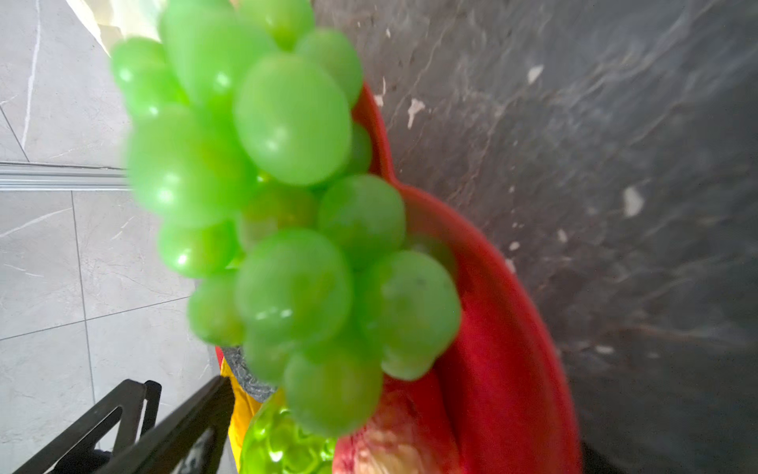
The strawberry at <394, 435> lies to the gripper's right.
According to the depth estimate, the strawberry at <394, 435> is 8.7 cm from the camera.
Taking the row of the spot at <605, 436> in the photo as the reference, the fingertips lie above it.
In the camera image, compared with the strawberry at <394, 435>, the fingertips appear higher.
